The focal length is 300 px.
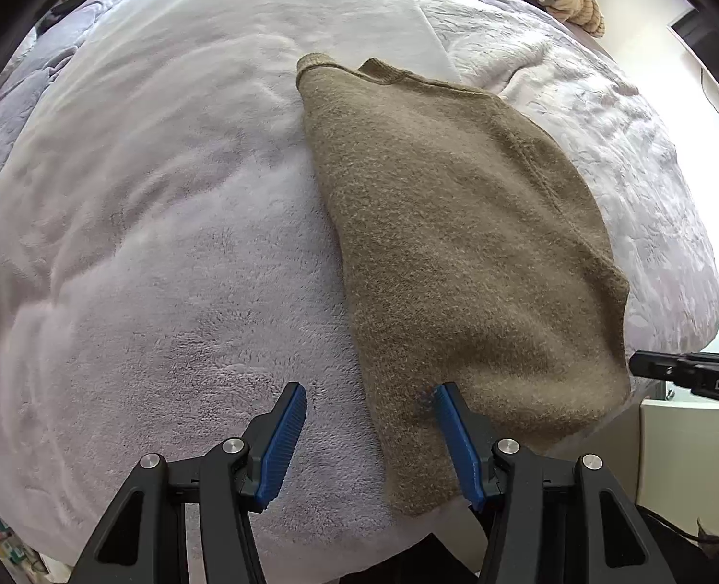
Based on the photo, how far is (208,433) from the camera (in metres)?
0.127

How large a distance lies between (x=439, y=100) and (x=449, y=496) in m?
0.254

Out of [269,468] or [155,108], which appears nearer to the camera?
[269,468]

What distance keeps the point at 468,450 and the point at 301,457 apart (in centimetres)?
9.2

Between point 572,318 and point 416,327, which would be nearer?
point 416,327

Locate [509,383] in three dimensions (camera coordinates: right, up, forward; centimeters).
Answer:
(7.0, -4.2, 12.1)

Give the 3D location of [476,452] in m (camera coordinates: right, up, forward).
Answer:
(0.033, -0.045, 0.069)

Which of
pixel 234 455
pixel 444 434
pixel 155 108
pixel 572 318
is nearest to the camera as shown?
pixel 234 455

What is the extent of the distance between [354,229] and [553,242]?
0.429ft

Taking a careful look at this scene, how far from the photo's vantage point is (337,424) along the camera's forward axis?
0.443 ft

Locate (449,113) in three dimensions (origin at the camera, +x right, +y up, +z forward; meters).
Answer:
(0.065, 0.134, 0.183)

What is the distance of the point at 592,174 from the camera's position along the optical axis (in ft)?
0.791

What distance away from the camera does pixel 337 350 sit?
0.145 metres

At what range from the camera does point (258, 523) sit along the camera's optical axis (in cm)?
11.5

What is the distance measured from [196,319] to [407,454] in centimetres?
12.4

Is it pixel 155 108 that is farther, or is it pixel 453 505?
pixel 155 108

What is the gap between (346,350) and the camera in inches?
5.74

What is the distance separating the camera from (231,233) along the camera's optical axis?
6.13 inches

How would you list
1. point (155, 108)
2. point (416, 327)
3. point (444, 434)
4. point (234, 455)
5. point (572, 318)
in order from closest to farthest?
1. point (234, 455)
2. point (444, 434)
3. point (416, 327)
4. point (572, 318)
5. point (155, 108)

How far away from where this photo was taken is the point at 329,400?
13.8 centimetres

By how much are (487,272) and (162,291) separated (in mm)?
175

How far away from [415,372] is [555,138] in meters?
0.312

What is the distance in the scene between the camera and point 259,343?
14.1cm
